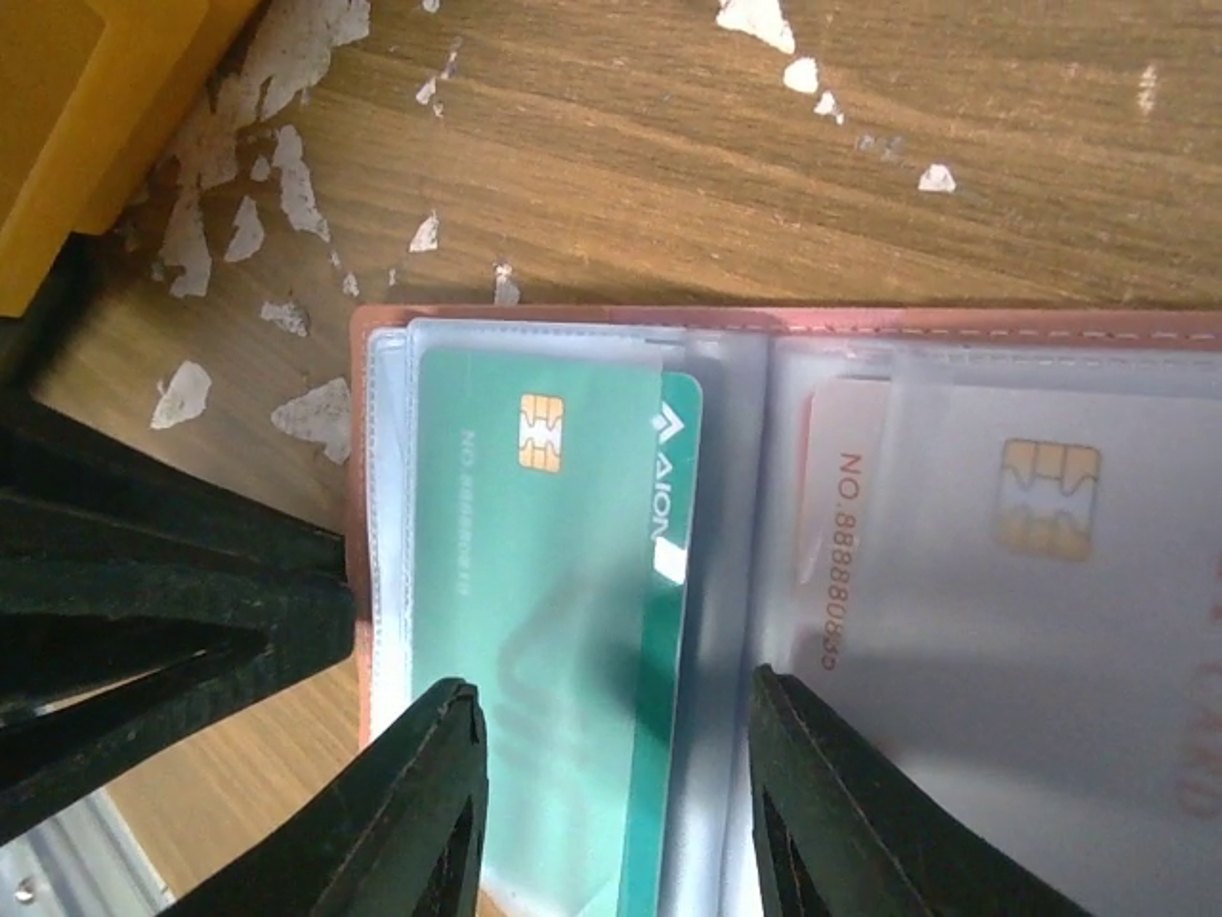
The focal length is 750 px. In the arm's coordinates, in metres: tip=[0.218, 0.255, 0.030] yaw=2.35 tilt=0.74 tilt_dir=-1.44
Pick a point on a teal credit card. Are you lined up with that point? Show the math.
Teal credit card: pixel (554, 463)
Spot straight below the gripper: (649, 701)
Error right in the picture ≈ -0.014 m
Error up in the picture ≈ 0.032 m
Picture right, in the arm's axes = (cos(yaw), sin(yaw)) = (cos(2.35), sin(2.35)) = (-0.703, 0.711)
Picture up, in the arm's axes = (-sin(yaw), cos(yaw)) = (-0.711, -0.703)
Move = error right × picture right + error up × picture up = -0.014 × (-0.703, 0.711) + 0.032 × (-0.711, -0.703) = (-0.013, -0.032) m
Goal = tip + move = (0.218, 0.255) + (-0.013, -0.032) = (0.205, 0.223) m
Distance to move = √((-0.013)² + (-0.032)²) = 0.035 m
Lined up (within 0.02 m)? 0.035 ≥ 0.02, so no
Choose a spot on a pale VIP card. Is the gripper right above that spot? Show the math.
Pale VIP card: pixel (1012, 619)
Spot straight below the gripper: (649, 701)
Error right in the picture ≈ 0.044 m
Error up in the picture ≈ 0.016 m
Picture right, in the arm's axes = (cos(yaw), sin(yaw)) = (cos(2.35), sin(2.35)) = (-0.703, 0.711)
Picture up, in the arm's axes = (-sin(yaw), cos(yaw)) = (-0.711, -0.703)
Move = error right × picture right + error up × picture up = 0.044 × (-0.703, 0.711) + 0.016 × (-0.711, -0.703) = (-0.042, 0.020) m
Goal = tip + move = (0.218, 0.255) + (-0.042, 0.020) = (0.176, 0.275) m
Distance to move = √((-0.042)² + 0.020²) = 0.047 m
Lined up (within 0.02 m)? 0.047 ≥ 0.02, so no
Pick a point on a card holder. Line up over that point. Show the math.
Card holder: pixel (871, 449)
Spot straight below the gripper: (649, 701)
Error right in the picture ≈ 0.029 m
Error up in the picture ≈ 0.034 m
Picture right, in the arm's axes = (cos(yaw), sin(yaw)) = (cos(2.35), sin(2.35)) = (-0.703, 0.711)
Picture up, in the arm's axes = (-sin(yaw), cos(yaw)) = (-0.711, -0.703)
Move = error right × picture right + error up × picture up = 0.029 × (-0.703, 0.711) + 0.034 × (-0.711, -0.703) = (-0.045, -0.003) m
Goal = tip + move = (0.218, 0.255) + (-0.045, -0.003) = (0.173, 0.252) m
Distance to move = √((-0.045)² + (-0.003)²) = 0.045 m
Lined up to begin with (within 0.02 m)? 0.045 ≥ 0.02, so no
